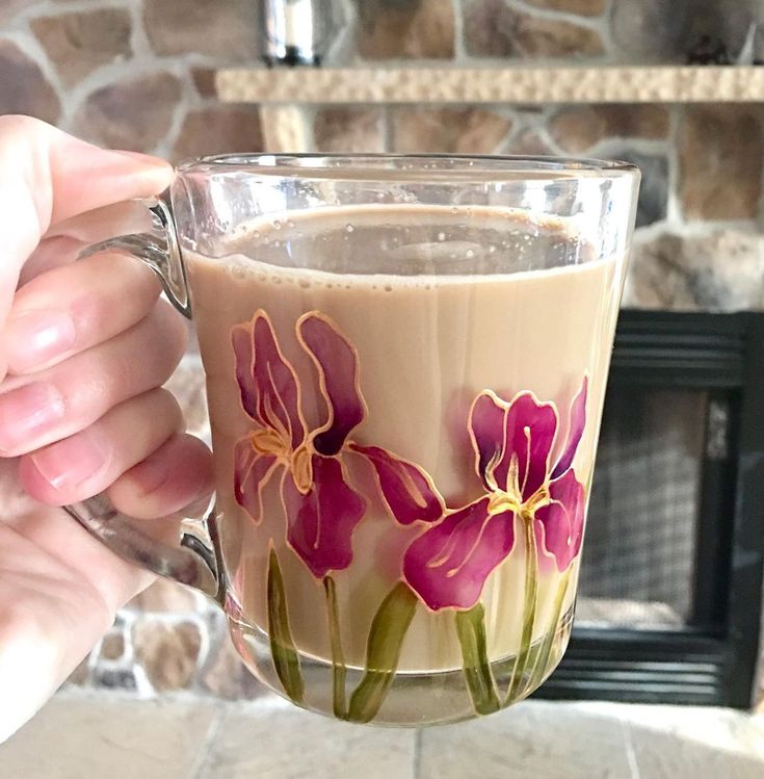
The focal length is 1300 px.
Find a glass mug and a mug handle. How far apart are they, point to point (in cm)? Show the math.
Glass mug: pixel (392, 417), depth ≈ 21.6 cm
Mug handle: pixel (98, 508), depth ≈ 27.6 cm
Difference in the image plane ≈ 6.6 cm
Depth difference = 27.6 - 21.6 = 6.0 cm
Distance = sqrt(difference in the image plane^2 + depth difference^2) = sqrt(6.6^2 + 6.0^2) = 8.9 cm
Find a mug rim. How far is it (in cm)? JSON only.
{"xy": [414, 167], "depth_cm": 23.8}
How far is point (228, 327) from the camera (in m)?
0.227
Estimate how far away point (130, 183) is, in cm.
27.2
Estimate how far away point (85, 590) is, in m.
0.299
